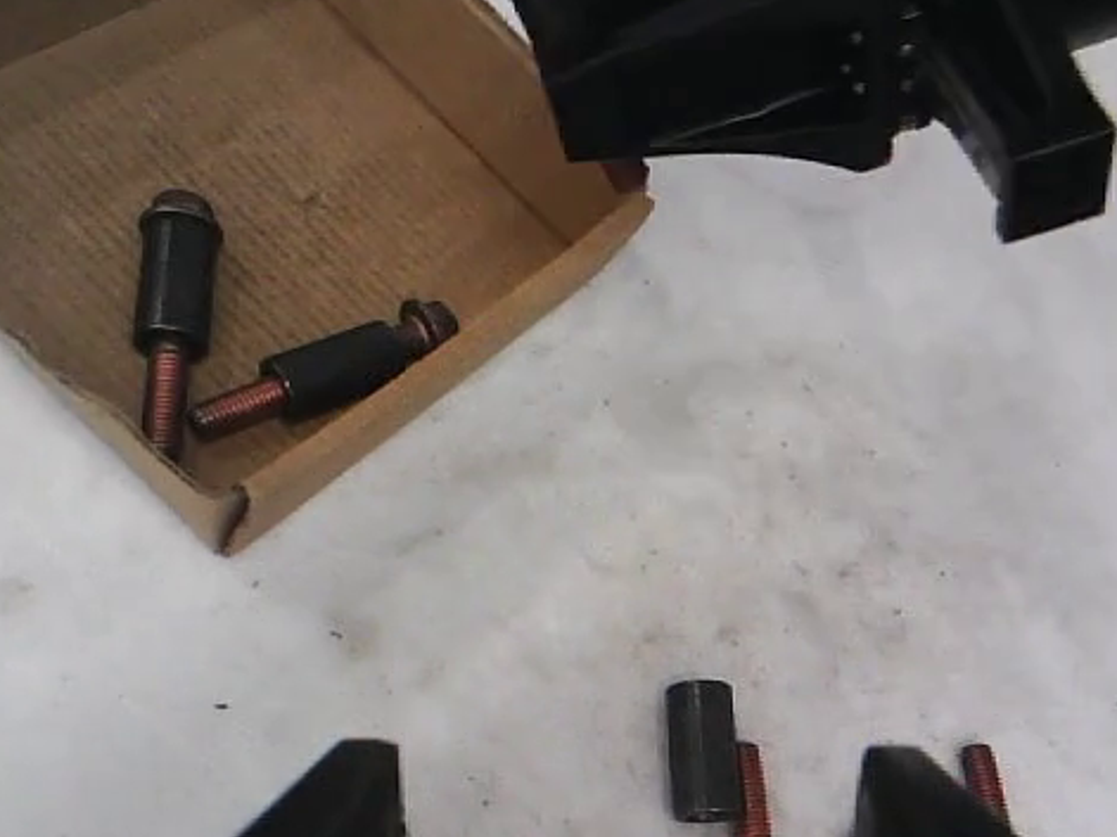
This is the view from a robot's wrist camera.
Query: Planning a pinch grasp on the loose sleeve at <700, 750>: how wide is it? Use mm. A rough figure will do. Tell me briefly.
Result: Best guess: 18mm.
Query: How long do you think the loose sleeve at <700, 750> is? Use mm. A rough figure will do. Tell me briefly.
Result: Around 35mm long.
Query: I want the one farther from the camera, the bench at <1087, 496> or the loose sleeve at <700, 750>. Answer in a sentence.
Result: The bench is further.
